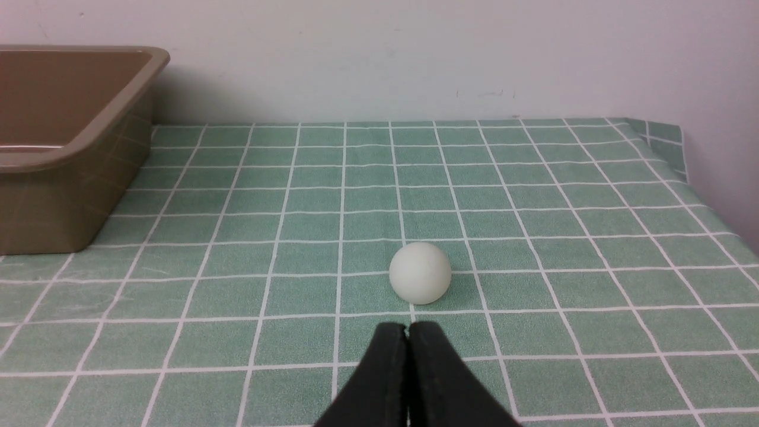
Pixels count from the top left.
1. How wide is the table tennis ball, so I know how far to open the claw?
approximately 4.0 cm
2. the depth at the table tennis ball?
approximately 34.0 cm
